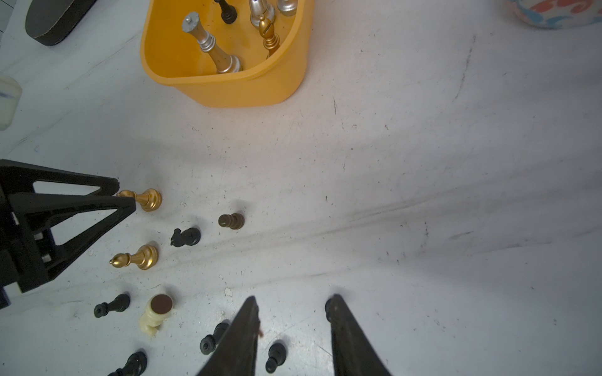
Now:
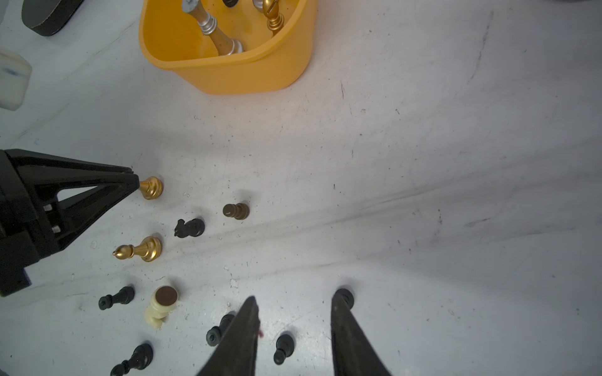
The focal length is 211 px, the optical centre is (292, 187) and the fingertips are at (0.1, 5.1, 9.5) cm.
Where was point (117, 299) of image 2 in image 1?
[113, 307]
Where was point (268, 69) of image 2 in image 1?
[264, 86]
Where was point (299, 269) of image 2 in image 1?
[292, 279]
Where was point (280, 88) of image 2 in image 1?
[275, 102]
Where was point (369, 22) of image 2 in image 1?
[360, 42]
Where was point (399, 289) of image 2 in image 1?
[388, 298]
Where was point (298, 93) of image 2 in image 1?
[292, 108]
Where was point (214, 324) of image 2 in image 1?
[208, 333]
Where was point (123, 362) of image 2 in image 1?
[117, 370]
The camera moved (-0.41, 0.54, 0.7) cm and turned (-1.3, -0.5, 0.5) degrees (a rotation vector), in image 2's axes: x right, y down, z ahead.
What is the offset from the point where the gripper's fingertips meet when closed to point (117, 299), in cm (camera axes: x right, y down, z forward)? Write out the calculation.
Match in image 1: (113, 307)
Lens distortion: small
Corrected for the turn = (113, 307) rotated by (1.3, 0.5, -0.5) degrees = (119, 301)
Disparity in x = 119 - 117 = 2 px, too small to triangulate
Depth ~ 22.2 cm
Right of the camera ~ -18.4 cm
Down from the camera ~ 11.0 cm
From the fingertips = (right, down, depth) - fingertips = (-18.4, 11.0, 22.2) - (0.1, 5.1, 9.5) = (-18.5, 5.9, 12.7) cm
Between the fingers? no
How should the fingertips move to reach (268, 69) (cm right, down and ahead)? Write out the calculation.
Match in image 1: (264, 86)
Lens distortion: small
Corrected for the turn = (264, 86) rotated by (1.3, 0.5, -0.5) degrees = (265, 80)
Disparity in y = 80 - 69 = 11 px
Pixels from centre = 80 - 187 = -107 px
Depth = (focal length * move down - pixels from centre * move ahead) / disparity = (211 * 0.54 - (-107) * 0.7) / 11 = (113.94 - (-74.9)) / 11 = 188.84 / 11 = 17.2 cm
Right of the camera ~ -2.0 cm
Down from the camera ~ -9.0 cm
From the fingertips = (right, down, depth) - fingertips = (-2.0, -9.0, 17.2) - (0.1, 5.1, 9.5) = (-2.1, -14.1, 7.7) cm
Between the fingers? no
